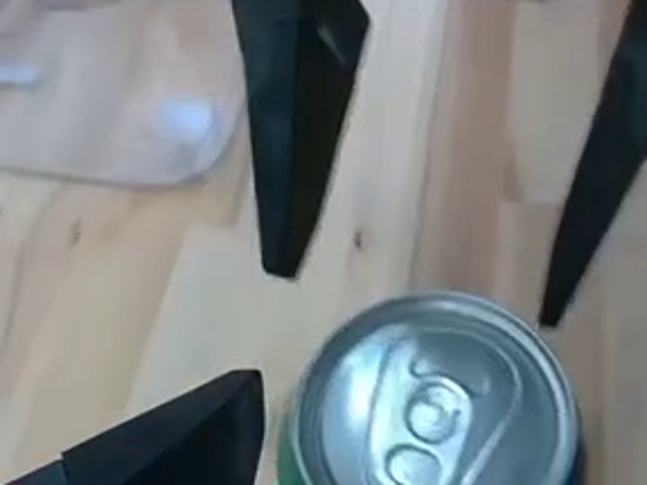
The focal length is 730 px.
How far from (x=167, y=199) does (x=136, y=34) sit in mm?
108

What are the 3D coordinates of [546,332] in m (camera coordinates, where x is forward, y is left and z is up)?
(0.277, -0.088, -0.035)

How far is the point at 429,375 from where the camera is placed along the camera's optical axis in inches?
5.51

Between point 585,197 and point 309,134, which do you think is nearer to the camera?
point 585,197

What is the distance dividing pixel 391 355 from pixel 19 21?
33.7 centimetres

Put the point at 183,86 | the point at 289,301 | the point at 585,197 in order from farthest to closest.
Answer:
the point at 183,86
the point at 289,301
the point at 585,197

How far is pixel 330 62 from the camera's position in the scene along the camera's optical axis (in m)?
0.16

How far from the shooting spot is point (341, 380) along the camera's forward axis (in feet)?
0.47

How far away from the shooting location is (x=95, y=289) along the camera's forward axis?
1.013 feet

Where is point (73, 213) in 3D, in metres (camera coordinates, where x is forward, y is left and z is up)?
(0.332, 0.105, 0.012)

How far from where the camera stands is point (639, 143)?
0.13 metres

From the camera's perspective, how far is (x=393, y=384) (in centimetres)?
14.0

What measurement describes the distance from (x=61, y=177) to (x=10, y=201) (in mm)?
23

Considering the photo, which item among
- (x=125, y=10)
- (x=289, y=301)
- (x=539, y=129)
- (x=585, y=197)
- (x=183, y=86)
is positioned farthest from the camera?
(x=125, y=10)

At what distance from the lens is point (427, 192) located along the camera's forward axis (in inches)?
12.63

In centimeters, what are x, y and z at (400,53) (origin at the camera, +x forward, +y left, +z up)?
(37.1, -4.0, 9.5)

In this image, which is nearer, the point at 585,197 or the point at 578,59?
the point at 585,197

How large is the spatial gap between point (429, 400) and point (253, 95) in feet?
0.23

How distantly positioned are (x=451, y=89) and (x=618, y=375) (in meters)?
0.16

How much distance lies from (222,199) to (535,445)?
0.727 feet

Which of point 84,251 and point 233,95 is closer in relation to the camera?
point 84,251

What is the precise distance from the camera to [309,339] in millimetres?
286

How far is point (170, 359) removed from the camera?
0.946 feet
